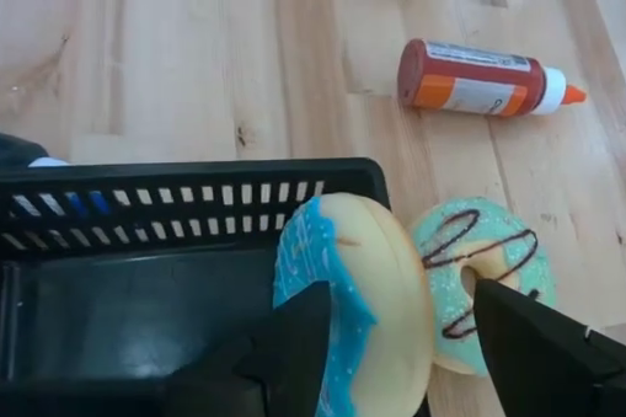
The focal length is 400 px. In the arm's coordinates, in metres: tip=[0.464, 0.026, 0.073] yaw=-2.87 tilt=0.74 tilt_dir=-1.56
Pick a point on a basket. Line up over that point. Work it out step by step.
Basket: pixel (127, 251)
Where the gripper would land: (400, 299)
Error right in the picture ≈ -0.100 m
Error up in the picture ≈ 0.029 m
Picture right, in the arm's axes = (cos(yaw), sin(yaw)) = (cos(-2.87), sin(-2.87)) = (-0.963, -0.268)
Picture up, in the arm's axes = (-sin(yaw), cos(yaw)) = (0.268, -0.963)
Move = error right * picture right + error up * picture up = -0.100 * (-0.963, -0.268) + 0.029 * (0.268, -0.963) = (0.104, -0.001) m
New position = tip + move = (0.464, 0.026) + (0.104, -0.001) = (0.568, 0.025) m
Distance to move = sqrt(0.104^2 + (-0.001)^2) = 0.104 m
Lined up to begin with (within 0.02 m)? 0.104 >= 0.02, so no
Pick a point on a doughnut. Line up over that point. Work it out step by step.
Doughnut: pixel (346, 245)
Where the gripper would land: (400, 299)
Error right in the picture ≈ -0.016 m
Error up in the picture ≈ 0.016 m
Picture right, in the arm's axes = (cos(yaw), sin(yaw)) = (cos(-2.87), sin(-2.87)) = (-0.963, -0.268)
Picture up, in the arm's axes = (-sin(yaw), cos(yaw)) = (0.268, -0.963)
Move = error right * picture right + error up * picture up = -0.016 * (-0.963, -0.268) + 0.016 * (0.268, -0.963) = (0.020, -0.011) m
New position = tip + move = (0.464, 0.026) + (0.020, -0.011) = (0.484, 0.015) m
Distance to move = sqrt(0.020^2 + (-0.011)^2) = 0.023 m
Lined up to begin with (within 0.02 m)? 0.023 >= 0.02, so no
